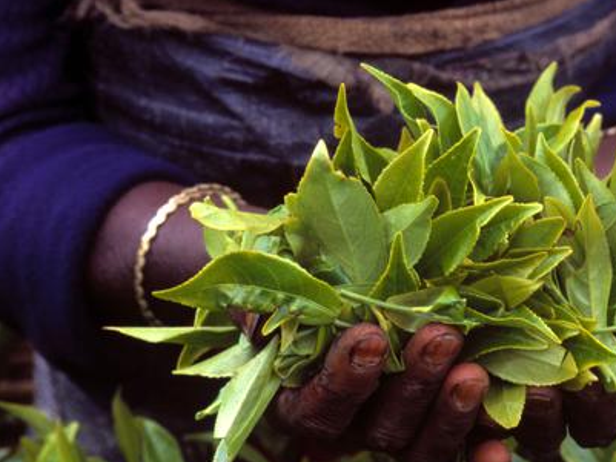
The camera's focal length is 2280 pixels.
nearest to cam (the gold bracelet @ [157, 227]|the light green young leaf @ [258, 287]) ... The light green young leaf
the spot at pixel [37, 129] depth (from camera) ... 97.4 cm
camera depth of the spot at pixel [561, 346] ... 73.8 cm
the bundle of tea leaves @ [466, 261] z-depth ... 74.4 cm
